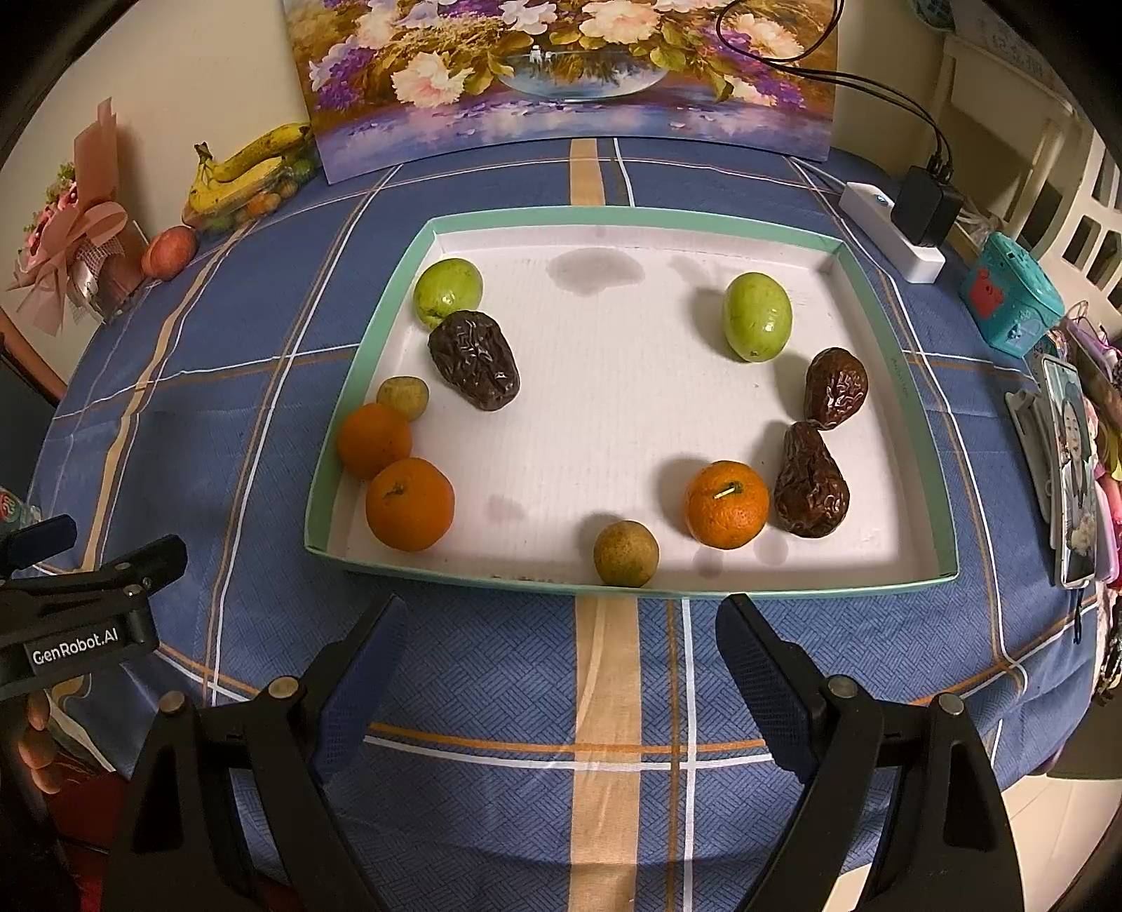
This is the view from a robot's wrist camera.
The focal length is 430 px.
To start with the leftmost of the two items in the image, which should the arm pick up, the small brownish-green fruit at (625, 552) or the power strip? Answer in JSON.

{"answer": "the small brownish-green fruit"}

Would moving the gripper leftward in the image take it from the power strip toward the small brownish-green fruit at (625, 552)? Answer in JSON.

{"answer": "yes"}

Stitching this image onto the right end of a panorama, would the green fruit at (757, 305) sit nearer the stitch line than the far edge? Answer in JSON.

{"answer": "no"}

